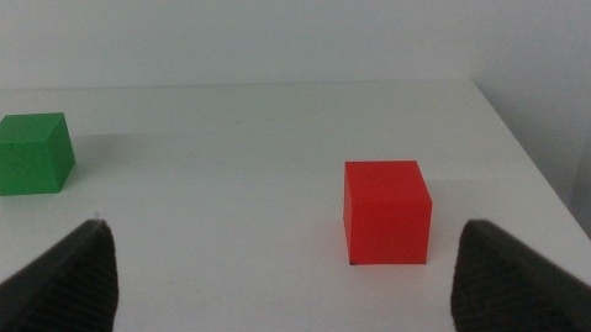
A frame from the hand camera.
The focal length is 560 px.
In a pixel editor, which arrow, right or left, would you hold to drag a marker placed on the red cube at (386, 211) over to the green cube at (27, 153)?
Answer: left
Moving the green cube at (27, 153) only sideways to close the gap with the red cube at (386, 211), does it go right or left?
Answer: right
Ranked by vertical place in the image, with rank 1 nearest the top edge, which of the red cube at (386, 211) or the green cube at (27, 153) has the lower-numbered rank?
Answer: the green cube
